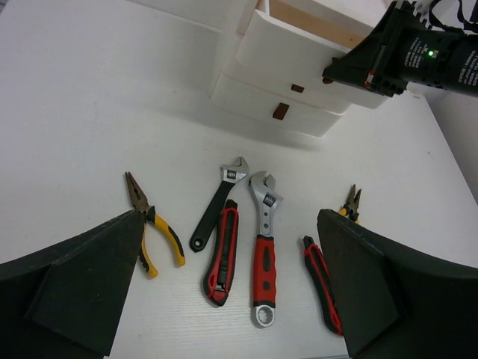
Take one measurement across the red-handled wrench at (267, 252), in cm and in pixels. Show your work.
True size ≈ 24.7 cm
Opposite edges: (265, 172), (270, 324)
Apparent size = √((270 - 265)² + (324 - 172)²) = 152 px
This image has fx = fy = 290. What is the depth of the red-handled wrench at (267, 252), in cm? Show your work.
Distance from the camera = focal length × true size / apparent size = 290 × 24.7 / 152 = 47.1 cm
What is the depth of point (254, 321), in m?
0.406
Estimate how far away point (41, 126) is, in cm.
43.1
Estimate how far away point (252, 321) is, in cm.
40.6
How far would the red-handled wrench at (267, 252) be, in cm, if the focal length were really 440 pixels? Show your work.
Distance from the camera = focal length × true size / apparent size = 440 × 24.7 / 152 = 71.5 cm
